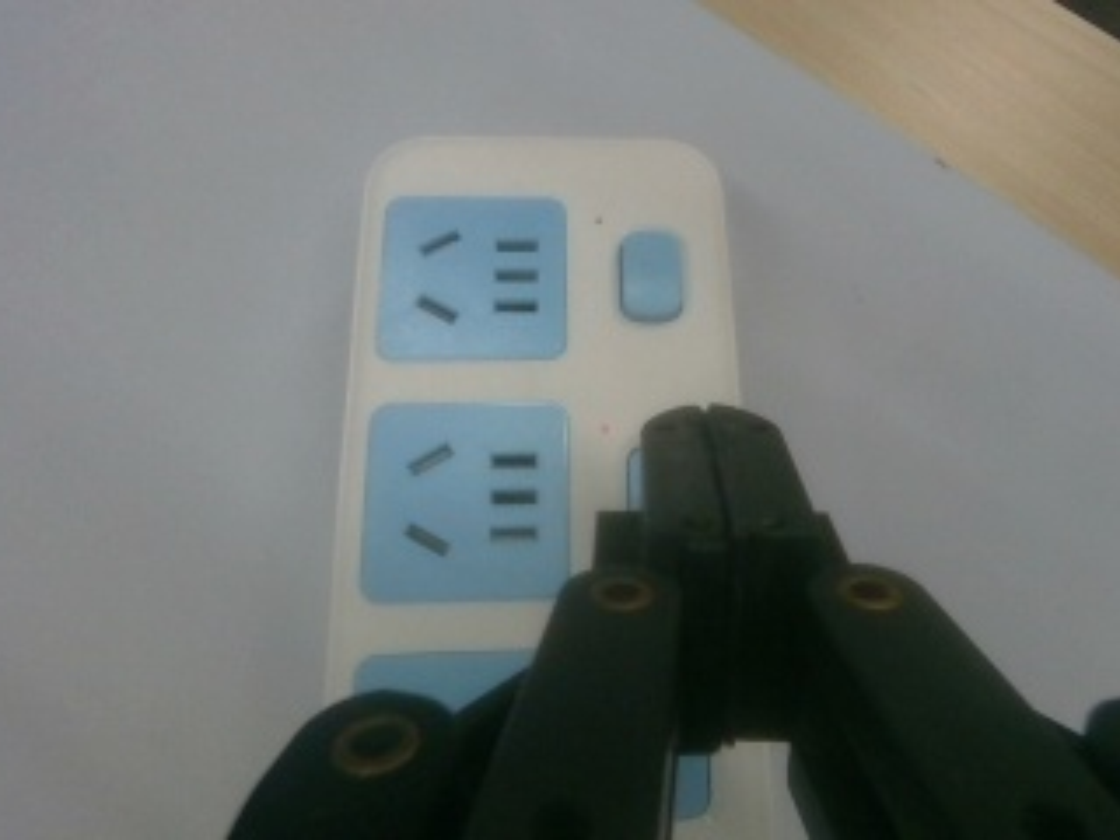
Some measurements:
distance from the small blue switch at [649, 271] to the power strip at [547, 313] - 2.1 centimeters.
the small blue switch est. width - 1.2 centimeters.
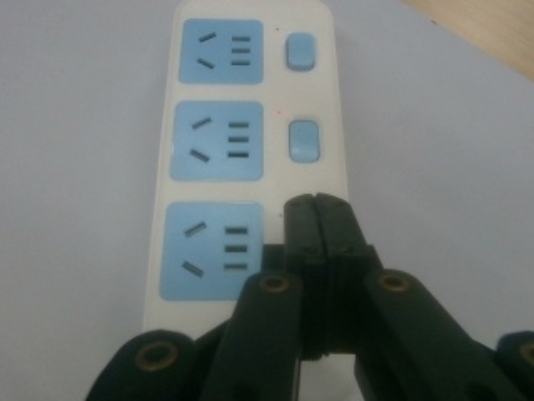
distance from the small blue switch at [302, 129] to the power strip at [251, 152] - 2.3 centimeters.
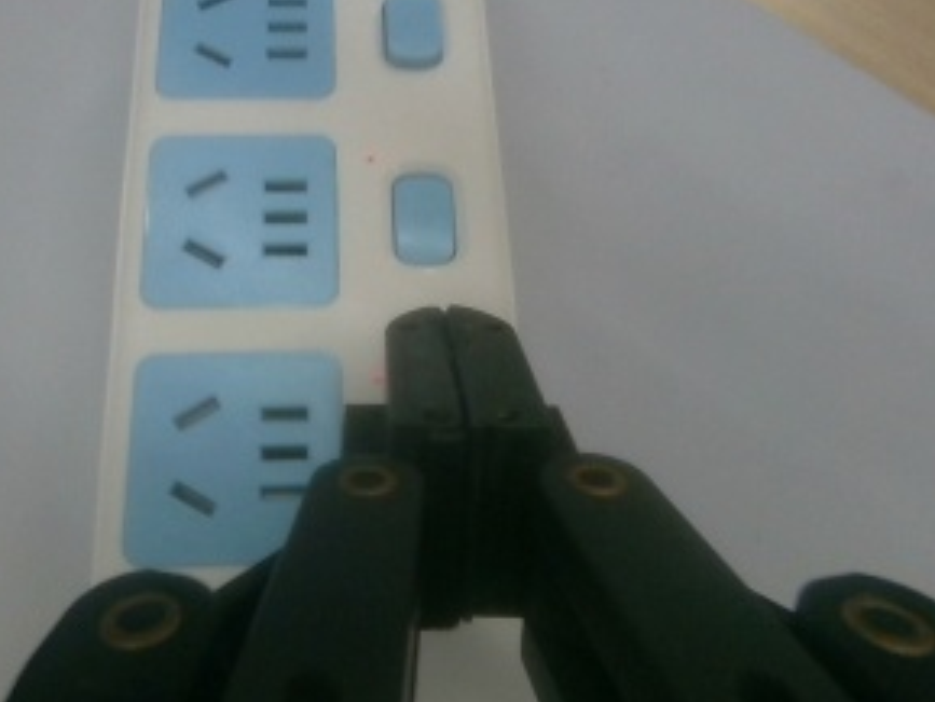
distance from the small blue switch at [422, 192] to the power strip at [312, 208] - 2.1 centimeters.
